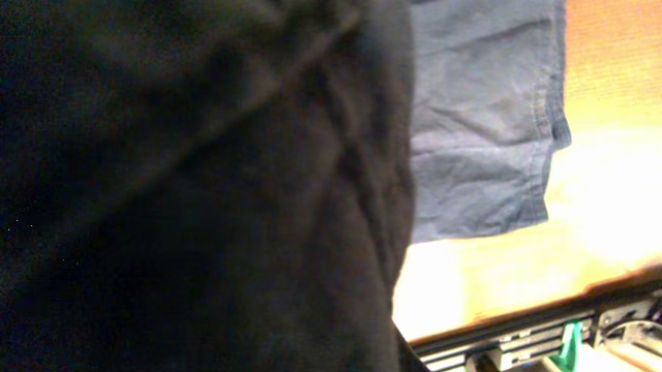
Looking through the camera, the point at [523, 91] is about 31.2 cm away.
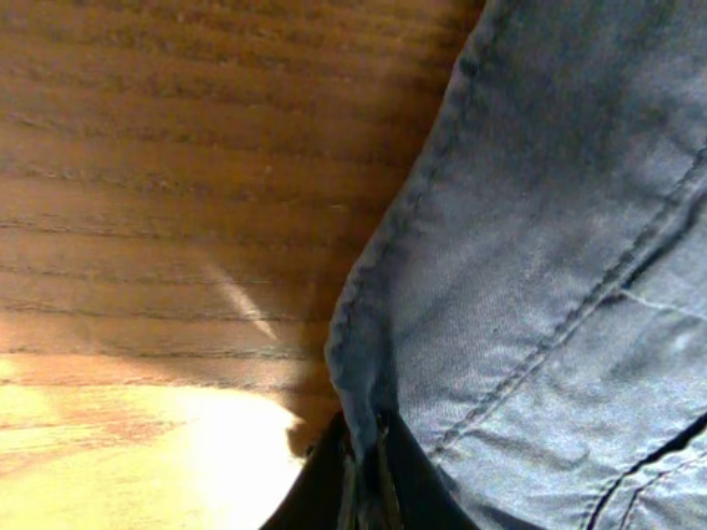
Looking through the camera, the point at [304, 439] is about 9.9 cm away.
